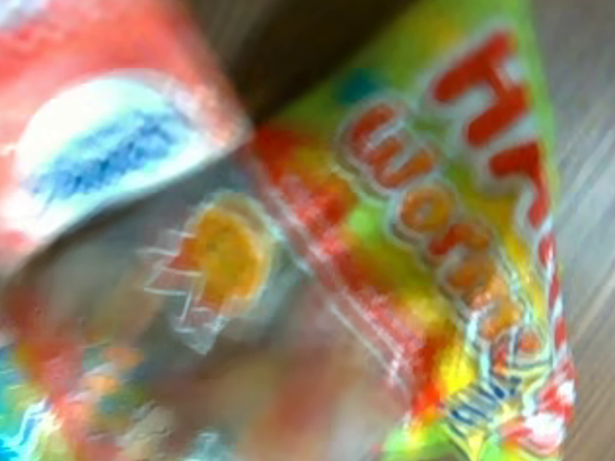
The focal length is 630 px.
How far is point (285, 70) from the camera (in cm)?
15.1
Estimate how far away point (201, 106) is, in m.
0.13
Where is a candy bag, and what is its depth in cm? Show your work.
Position in the image: (405, 156)
Edge pixels: (296, 244), (550, 218)
Apparent size = √((550 − 296)² + (244 − 218)²) = 255 px
Real size ≈ 5.4 cm
Depth = focal length × real size / apparent size = 630 × 5.4 / 255 = 13.3 cm
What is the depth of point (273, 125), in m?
0.14
